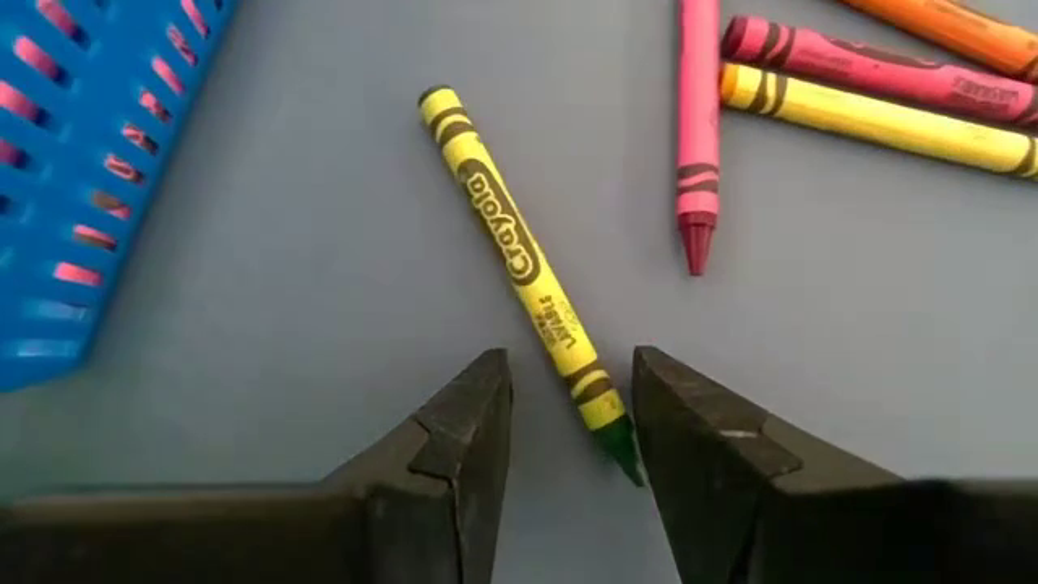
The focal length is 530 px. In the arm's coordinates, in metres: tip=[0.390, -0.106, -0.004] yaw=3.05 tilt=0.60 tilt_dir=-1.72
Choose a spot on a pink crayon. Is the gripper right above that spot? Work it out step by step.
Pink crayon: pixel (698, 132)
Where the gripper would land: (566, 379)
Error right in the image ≈ 0.028 m
Error up in the image ≈ 0.052 m
Image right, in the arm's axes = (cos(yaw), sin(yaw)) = (cos(3.05), sin(3.05)) = (-0.996, 0.091)
Image up, in the arm's axes = (-sin(yaw), cos(yaw)) = (-0.091, -0.996)
Move = error right × image right + error up × image up = 0.028 × (-0.996, 0.091) + 0.052 × (-0.091, -0.996) = (-0.033, -0.049) m
Goal = tip + move = (0.390, -0.106) + (-0.033, -0.049) = (0.357, -0.155) m
Length of the move = √((-0.033)² + (-0.049)²) = 0.059 m
Lined up (within 0.02 m)? 0.059 ≥ 0.02, so no
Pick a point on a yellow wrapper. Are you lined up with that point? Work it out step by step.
Yellow wrapper: pixel (518, 257)
Where the gripper would land: (566, 379)
Error right in the image ≈ -0.010 m
Error up in the image ≈ 0.024 m
Image right, in the arm's axes = (cos(yaw), sin(yaw)) = (cos(3.05), sin(3.05)) = (-0.996, 0.091)
Image up, in the arm's axes = (-sin(yaw), cos(yaw)) = (-0.091, -0.996)
Move = error right × image right + error up × image up = -0.010 × (-0.996, 0.091) + 0.024 × (-0.091, -0.996) = (0.008, -0.025) m
Goal = tip + move = (0.390, -0.106) + (0.008, -0.025) = (0.398, -0.131) m
Length of the move = √(0.008² + (-0.025)²) = 0.026 m
Lined up (within 0.02 m)? 0.026 ≥ 0.02, so no
